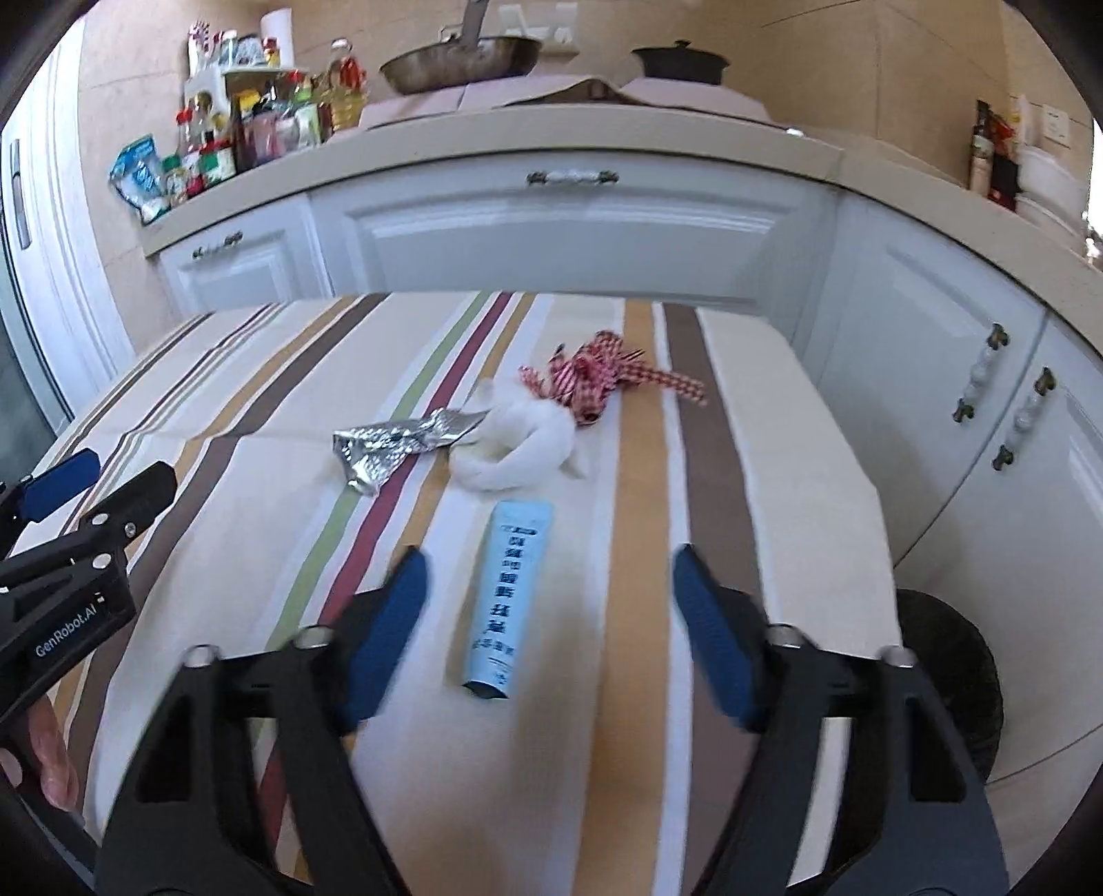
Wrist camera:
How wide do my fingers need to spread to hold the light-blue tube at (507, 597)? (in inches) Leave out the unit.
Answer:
0.8
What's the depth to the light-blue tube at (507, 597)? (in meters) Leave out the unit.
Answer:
0.137
